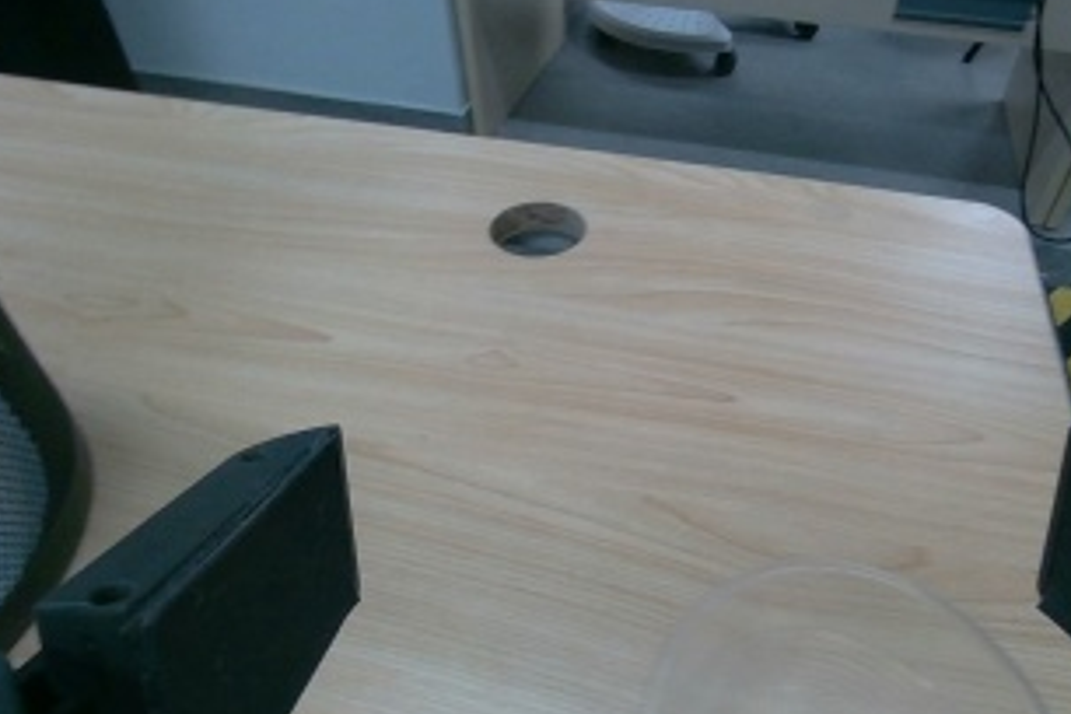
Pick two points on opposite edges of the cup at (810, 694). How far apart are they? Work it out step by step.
Physical span: about 10.7 cm
Opposite edges: (649, 694), (1034, 694)
Span in pixels = 1034 - 649 = 385 px
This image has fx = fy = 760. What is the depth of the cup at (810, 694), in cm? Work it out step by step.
Depth = focal length * physical span / span in pixels = 760 * 10.7 / 385 = 21.1 cm
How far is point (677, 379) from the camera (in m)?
0.319
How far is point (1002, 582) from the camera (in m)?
0.255
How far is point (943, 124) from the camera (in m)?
1.786
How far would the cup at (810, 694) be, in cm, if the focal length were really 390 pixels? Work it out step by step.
Depth = focal length * physical span / span in pixels = 390 * 10.7 / 385 = 10.8 cm
